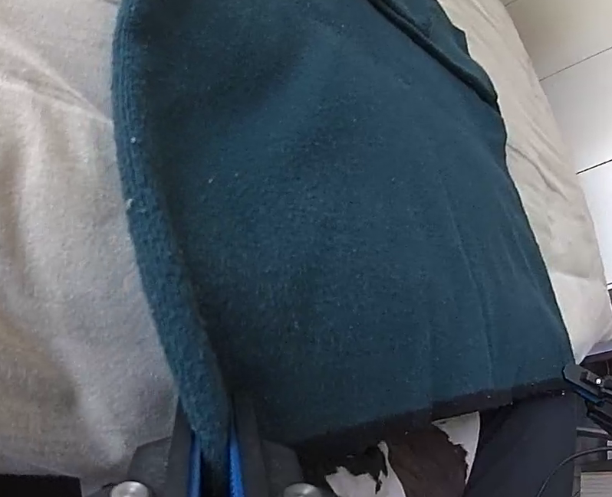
So how far is the spot at pixel (22, 375) from the spot at pixel (520, 315) (inches)? Tell me briefly. Answer: Roughly 13.6 inches.
What distance separates the spot at pixel (343, 346) from the camera (inches)? Answer in a sentence. Answer: I'd estimate 7.1 inches.
Which one is less deep in the scene, the spot at pixel (393, 466) or the spot at pixel (164, 100)? Answer in a sentence. Answer: The spot at pixel (164, 100) is nearer the lens.
Checking: how far is the spot at pixel (214, 460) from my camera right now (inches)? Tell me briefly. Answer: Around 3.7 inches.
With the spot at pixel (22, 375) as zero, what's the depth of the spot at pixel (411, 112) (inches)? Tell me briefly. Answer: 8.5 inches farther.
Say the depth of the spot at pixel (520, 315). In inches, please. Tell me briefly. Answer: 13.6 inches.
I'd like to know the distance between the spot at pixel (411, 112) and the spot at pixel (214, 460). In inches, please. Tell me briefly. Answer: About 10.9 inches apart.
